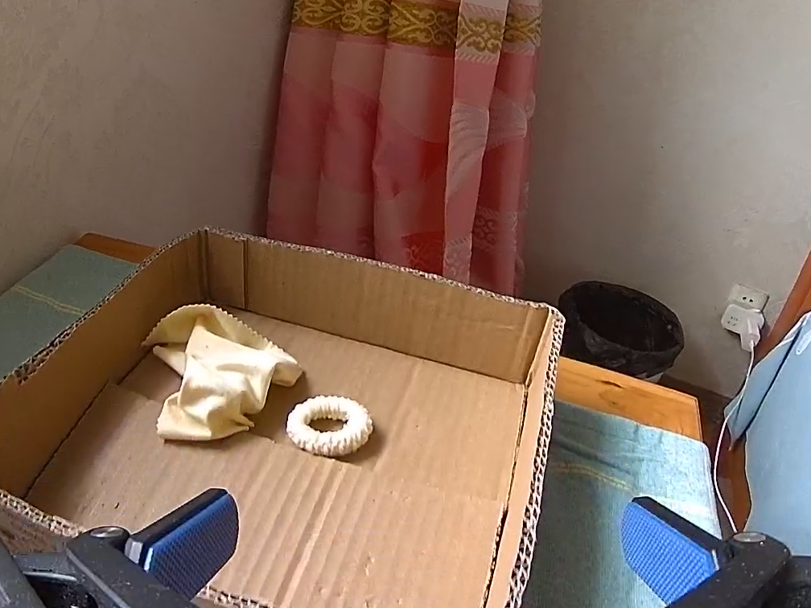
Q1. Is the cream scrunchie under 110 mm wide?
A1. Yep

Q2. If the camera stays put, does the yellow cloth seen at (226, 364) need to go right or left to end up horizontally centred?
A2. Right

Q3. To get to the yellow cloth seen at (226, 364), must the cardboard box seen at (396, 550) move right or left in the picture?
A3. Left

